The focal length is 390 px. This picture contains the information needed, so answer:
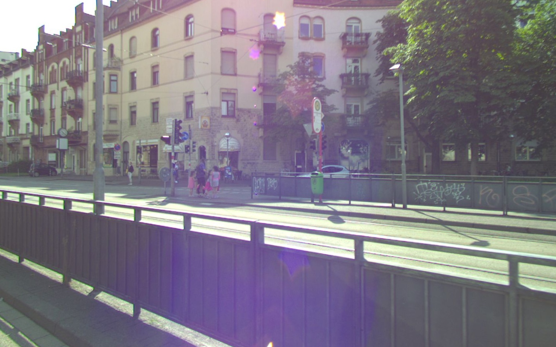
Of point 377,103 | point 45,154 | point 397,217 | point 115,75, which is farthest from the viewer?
point 45,154

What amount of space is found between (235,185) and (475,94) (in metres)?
16.1

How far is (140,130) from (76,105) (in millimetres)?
12999

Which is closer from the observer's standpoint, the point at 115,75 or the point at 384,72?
the point at 384,72

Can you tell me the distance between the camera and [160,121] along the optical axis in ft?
117

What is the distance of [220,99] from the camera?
1249 inches

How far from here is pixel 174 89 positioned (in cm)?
3424

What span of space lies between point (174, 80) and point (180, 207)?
945 inches

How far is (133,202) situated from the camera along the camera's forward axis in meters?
14.8

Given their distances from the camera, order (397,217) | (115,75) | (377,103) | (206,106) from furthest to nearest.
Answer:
1. (115,75)
2. (377,103)
3. (206,106)
4. (397,217)

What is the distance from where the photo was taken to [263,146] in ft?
109

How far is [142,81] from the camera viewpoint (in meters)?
37.2

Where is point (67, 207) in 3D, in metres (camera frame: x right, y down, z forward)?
(-7.15, 1.14, 12.84)

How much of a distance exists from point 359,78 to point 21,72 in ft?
168

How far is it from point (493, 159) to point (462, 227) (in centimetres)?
2900

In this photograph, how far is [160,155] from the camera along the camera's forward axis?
3559 cm

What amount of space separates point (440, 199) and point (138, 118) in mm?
32755

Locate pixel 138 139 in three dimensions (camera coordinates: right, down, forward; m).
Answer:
(-13.78, -3.27, 37.71)

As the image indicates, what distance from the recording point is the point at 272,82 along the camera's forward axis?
33.5 metres

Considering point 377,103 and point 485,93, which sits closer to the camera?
point 485,93

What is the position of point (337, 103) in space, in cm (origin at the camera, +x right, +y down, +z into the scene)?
(514, -597, 3462)

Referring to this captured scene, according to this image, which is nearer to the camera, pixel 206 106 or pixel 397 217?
pixel 397 217

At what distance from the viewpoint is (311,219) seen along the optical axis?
1045cm
